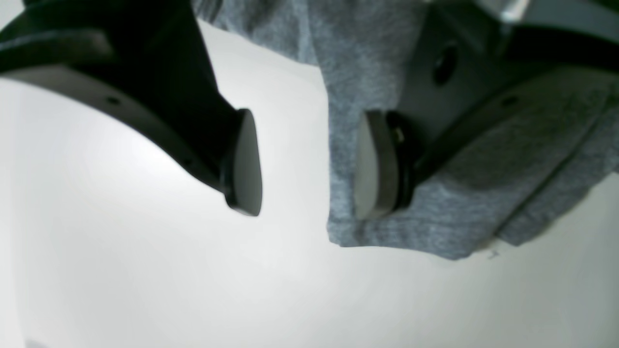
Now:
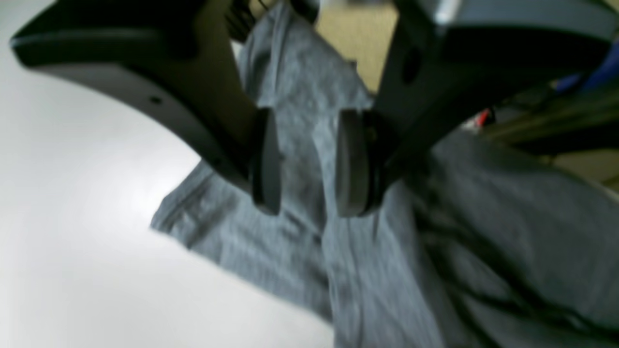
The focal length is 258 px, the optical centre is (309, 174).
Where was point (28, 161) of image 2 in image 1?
out of view
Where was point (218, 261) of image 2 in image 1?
[297, 52]
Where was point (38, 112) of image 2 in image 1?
out of view
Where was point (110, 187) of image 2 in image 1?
out of view
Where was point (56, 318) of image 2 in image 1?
[87, 178]
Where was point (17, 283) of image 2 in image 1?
[28, 148]
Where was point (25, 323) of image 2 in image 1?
[44, 199]
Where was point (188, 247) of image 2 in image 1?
[252, 38]
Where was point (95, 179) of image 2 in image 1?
out of view
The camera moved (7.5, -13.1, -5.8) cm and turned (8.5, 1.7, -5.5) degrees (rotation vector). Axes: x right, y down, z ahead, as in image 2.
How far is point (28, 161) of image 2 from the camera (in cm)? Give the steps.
In image 1: out of view, so can't triangulate
Depth ~ 26.6 cm
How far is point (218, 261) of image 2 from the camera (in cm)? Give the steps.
In image 1: (297, 52)
Lens distortion: small
Without the rotation = (297, 52) rotated by (-8.5, -1.7, 5.5) degrees = (300, 95)
Shift in y = 95 - 261 = -166 px
Pixels from centre = 95 - 174 = -79 px
Depth = (focal length * move down - pixels from centre * move ahead) / shift = (258 * (-13.1) - (-79) * (-5.8)) / (-166) = (-3379.8 - 458.2) / (-166) = -3838 / (-166) = 23.1 cm
